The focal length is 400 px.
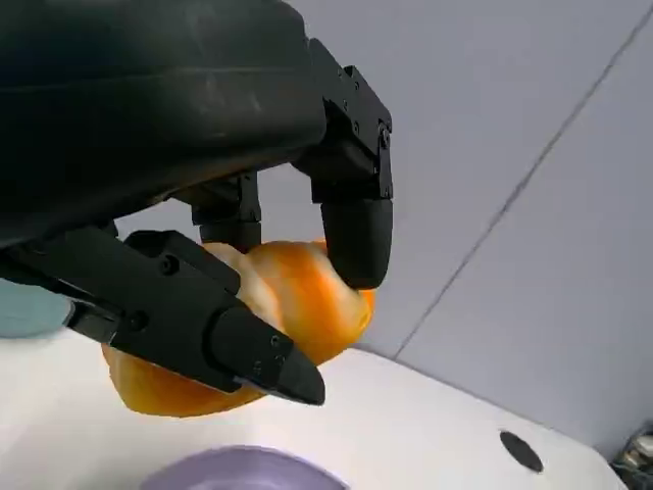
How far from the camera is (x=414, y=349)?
0.47m

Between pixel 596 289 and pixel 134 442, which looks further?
pixel 596 289

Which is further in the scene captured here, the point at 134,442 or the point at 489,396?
the point at 489,396

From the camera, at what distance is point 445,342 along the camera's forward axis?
462mm

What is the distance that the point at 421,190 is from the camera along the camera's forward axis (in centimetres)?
39.2

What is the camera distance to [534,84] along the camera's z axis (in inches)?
13.76

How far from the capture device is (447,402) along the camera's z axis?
45.7cm

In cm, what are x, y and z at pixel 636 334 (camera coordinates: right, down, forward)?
(34.4, 10.0, 44.9)

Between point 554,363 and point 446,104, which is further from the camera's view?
point 554,363

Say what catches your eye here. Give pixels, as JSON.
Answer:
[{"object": "bread", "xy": [297, 305]}]

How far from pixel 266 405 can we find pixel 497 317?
0.887ft

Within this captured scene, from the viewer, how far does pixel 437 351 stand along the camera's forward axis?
468 mm

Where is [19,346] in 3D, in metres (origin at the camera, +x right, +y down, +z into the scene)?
(-0.212, 0.068, 0.270)

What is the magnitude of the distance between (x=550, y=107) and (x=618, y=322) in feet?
0.85

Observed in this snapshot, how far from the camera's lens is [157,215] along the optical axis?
40.3cm

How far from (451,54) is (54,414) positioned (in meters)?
0.40

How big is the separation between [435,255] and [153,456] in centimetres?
30.3

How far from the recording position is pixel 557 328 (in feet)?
1.47
